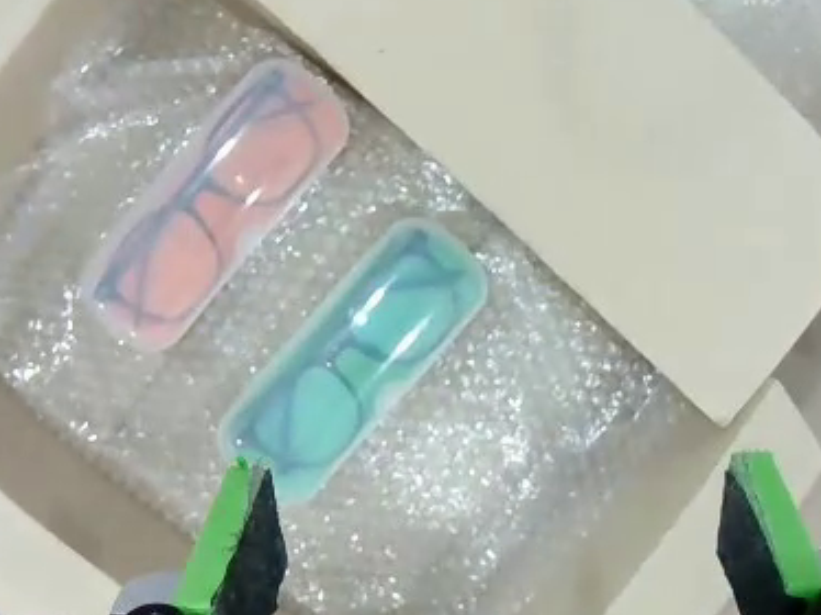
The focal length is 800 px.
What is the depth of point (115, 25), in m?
0.40
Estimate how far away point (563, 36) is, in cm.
33.8
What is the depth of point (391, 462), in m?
0.42
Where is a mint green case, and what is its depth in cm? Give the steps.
Location: (402, 306)
Opposite edges: (308, 318), (397, 399)
Apparent size = √((397 − 308)² + (399 − 318)²) = 120 px
True size ≈ 6.2 cm
Depth = focal length × true size ÷ apparent size = 800 × 6.2 ÷ 120 = 41.3 cm
